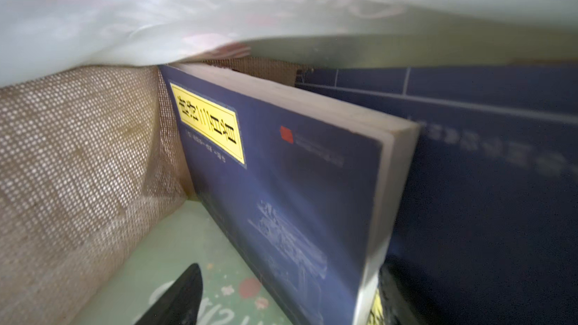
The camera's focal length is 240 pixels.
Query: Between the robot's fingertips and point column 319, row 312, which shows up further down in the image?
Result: In the image, point column 319, row 312 appears further down.
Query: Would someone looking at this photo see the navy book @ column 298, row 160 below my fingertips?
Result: No.
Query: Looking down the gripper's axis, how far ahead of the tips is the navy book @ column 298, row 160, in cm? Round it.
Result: 2 cm or so.
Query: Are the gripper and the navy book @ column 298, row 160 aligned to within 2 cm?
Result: no
